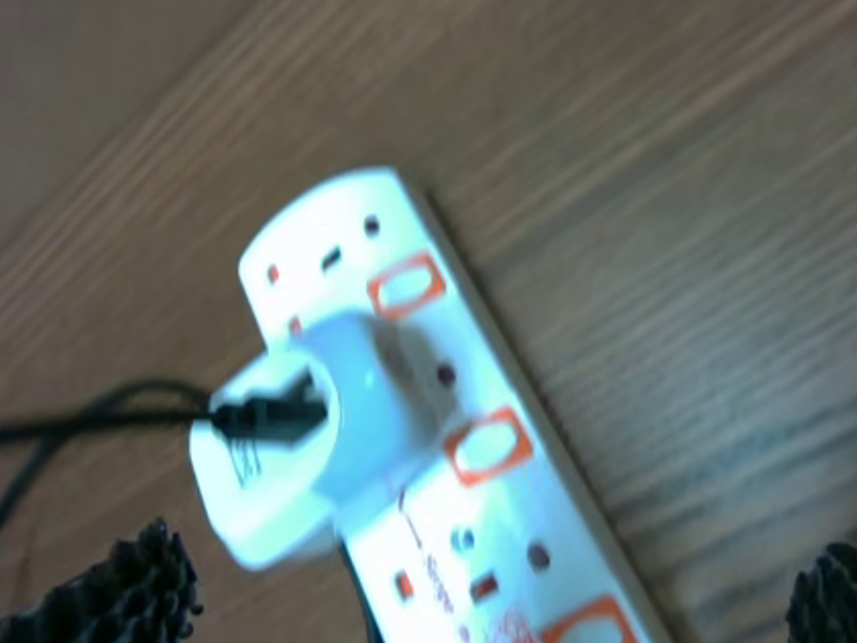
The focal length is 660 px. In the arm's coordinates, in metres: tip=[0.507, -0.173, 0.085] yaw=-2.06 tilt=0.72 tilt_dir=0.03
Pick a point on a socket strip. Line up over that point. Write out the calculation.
Socket strip: pixel (511, 609)
Where the gripper would land: (652, 516)
Gap right in the image ≈ -0.029 m
Gap up in the image ≈ -0.021 m
Image right, in the arm's axes = (cos(yaw), sin(yaw)) = (cos(-2.06), sin(-2.06)) = (-0.470, -0.883)
Image up, in the arm's axes = (-sin(yaw), cos(yaw)) = (0.883, -0.470)
Move = gap right × image right + gap up × image up = -0.029 × (-0.470, -0.883) + (-0.021) × (0.883, -0.470) = (-0.005, 0.035) m
Target = tip + move = (0.507, -0.173) + (-0.005, 0.035) = (0.502, -0.138) m
Length of the move = √((-0.005)² + 0.035²) = 0.035 m
Lined up already (within 0.02 m)? 0.035 ≥ 0.02, so no
